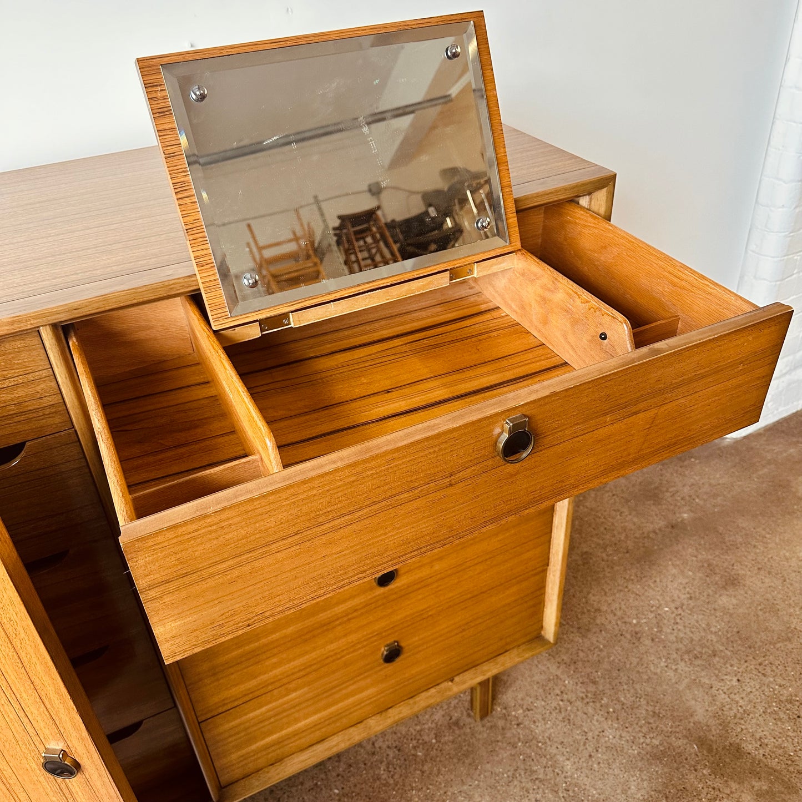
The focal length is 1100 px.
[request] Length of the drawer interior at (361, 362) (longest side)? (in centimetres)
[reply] ~63.7 centimetres
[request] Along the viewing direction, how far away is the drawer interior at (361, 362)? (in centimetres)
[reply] ~112.9 centimetres
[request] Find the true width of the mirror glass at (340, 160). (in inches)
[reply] ~11.0 inches
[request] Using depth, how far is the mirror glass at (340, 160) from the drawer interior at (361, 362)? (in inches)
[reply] ~8.4 inches
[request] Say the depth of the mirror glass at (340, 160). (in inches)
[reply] ~40.3 inches
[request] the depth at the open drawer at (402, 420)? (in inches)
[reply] ~41.2 inches
